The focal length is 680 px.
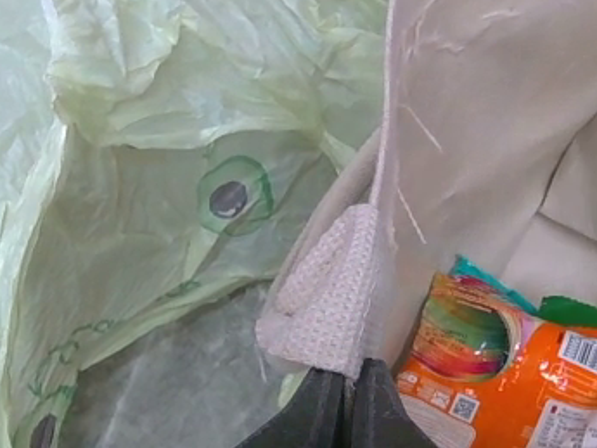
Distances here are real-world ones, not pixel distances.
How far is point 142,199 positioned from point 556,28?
19.6cm

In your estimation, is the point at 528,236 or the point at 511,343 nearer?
the point at 511,343

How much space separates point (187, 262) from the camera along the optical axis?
14.25 inches

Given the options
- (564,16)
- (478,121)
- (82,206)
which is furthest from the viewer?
(82,206)

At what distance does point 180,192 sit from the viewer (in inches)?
13.36

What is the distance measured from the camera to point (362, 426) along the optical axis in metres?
0.099

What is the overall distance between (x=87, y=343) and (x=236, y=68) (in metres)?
0.151

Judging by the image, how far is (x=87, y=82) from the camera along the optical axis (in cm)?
25.8

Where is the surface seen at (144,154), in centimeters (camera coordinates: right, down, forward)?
(-6.6, -2.9, 31.0)

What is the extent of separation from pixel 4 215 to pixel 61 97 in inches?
1.78

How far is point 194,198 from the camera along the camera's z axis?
1.138 feet

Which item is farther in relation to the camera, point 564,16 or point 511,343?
point 511,343

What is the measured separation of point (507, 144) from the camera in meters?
0.309

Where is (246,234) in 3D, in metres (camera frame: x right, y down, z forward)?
(-0.027, 0.006, 0.367)

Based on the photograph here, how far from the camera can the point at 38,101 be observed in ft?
0.837

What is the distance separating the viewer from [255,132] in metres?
0.329

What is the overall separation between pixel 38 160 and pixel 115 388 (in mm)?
175

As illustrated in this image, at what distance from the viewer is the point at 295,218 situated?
0.373 meters

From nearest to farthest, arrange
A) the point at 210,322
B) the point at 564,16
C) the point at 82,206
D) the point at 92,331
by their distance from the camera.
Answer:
the point at 564,16 < the point at 82,206 < the point at 92,331 < the point at 210,322

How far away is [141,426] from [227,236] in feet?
0.385

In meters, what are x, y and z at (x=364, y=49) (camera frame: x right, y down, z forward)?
(0.036, -0.094, 0.375)

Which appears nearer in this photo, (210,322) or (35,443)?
(35,443)

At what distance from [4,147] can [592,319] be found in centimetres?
28.4
